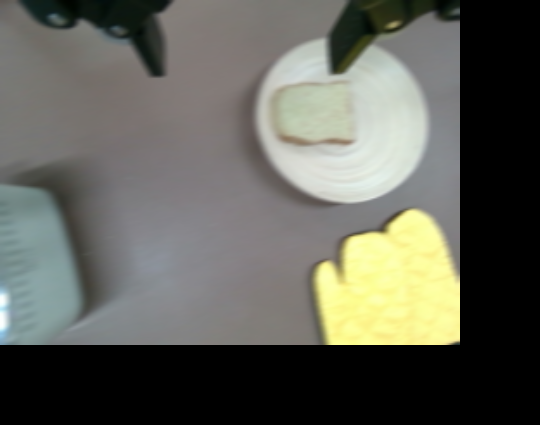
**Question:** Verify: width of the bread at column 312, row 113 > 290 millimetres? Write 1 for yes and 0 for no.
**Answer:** 0

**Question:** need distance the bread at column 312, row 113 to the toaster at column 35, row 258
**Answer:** 488 millimetres.

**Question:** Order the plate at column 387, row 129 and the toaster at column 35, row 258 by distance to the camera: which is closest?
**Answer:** The toaster.

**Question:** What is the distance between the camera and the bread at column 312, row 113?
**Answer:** 491 millimetres.

